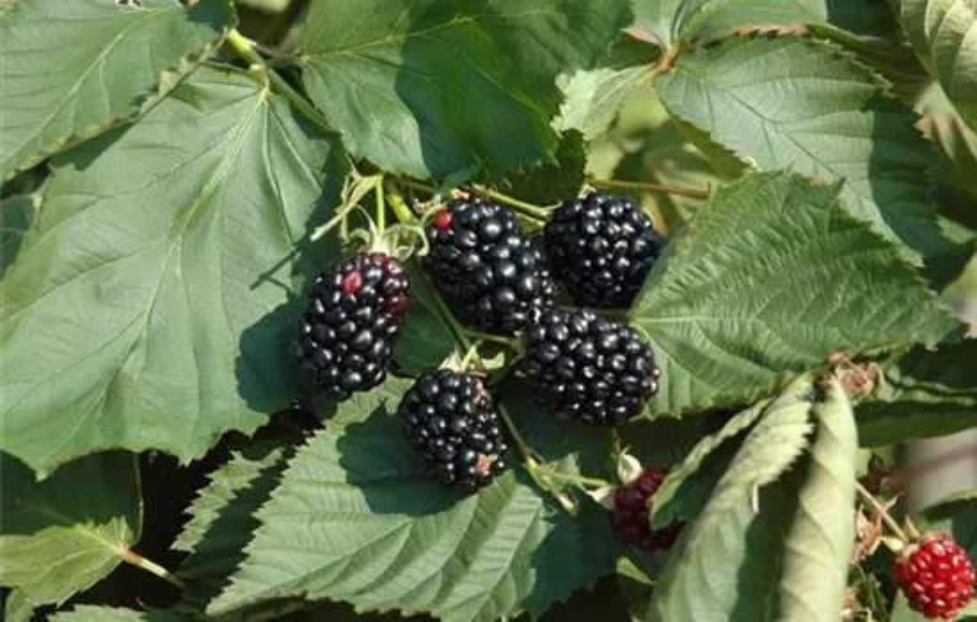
### What does the green leaf @ [775, 294] measure across? Use centimetres.
4.8

### Please give distance of the ripe black blackberry @ [352, 322] from the green leaf @ [775, 294]. Use centimetres.
7.5

### how long is the ripe black blackberry @ [352, 322] actually, not in the image
Use centimetres.
2.5

